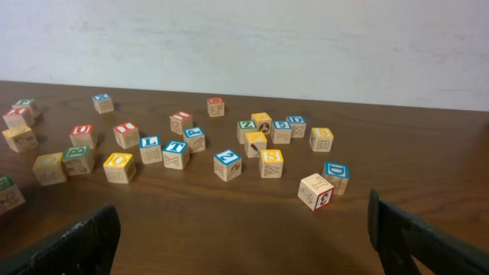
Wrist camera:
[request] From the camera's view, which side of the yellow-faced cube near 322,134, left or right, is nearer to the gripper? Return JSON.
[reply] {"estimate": "left"}
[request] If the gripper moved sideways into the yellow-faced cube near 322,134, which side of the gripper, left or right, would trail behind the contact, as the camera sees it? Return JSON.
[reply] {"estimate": "left"}
